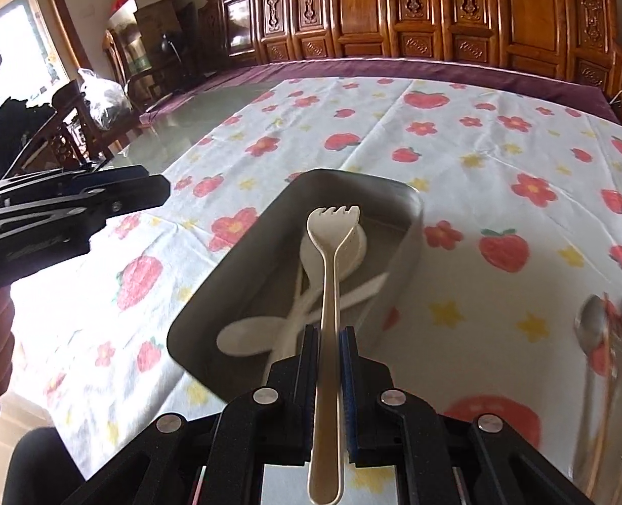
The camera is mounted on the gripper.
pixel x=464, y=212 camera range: 27.9 centimetres
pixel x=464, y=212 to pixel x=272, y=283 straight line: 19.8 centimetres
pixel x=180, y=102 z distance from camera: 126.2 centimetres
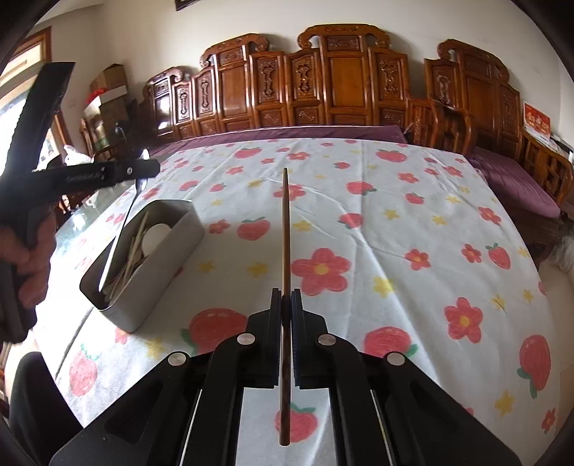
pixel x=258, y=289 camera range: 24.3 centimetres
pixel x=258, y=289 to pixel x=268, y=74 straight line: 132.3 centimetres
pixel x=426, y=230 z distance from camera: 27.1 centimetres
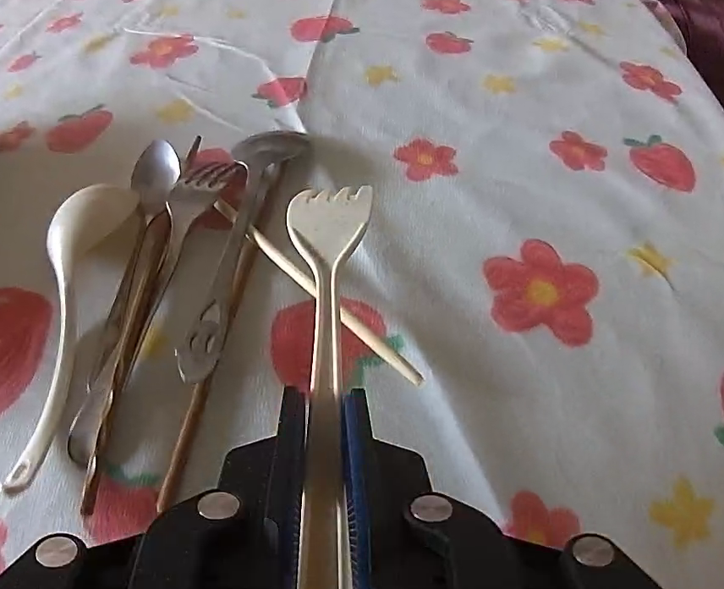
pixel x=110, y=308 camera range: 22.0 centimetres
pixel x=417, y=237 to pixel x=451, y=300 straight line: 3.8 centimetres
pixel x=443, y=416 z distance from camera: 19.1 centimetres
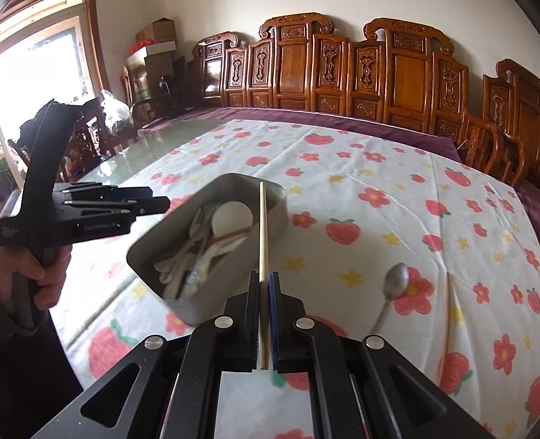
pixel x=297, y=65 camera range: 114.4 centimetres
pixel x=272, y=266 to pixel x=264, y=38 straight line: 154.9 centimetres
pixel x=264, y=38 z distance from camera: 114.5 centimetres
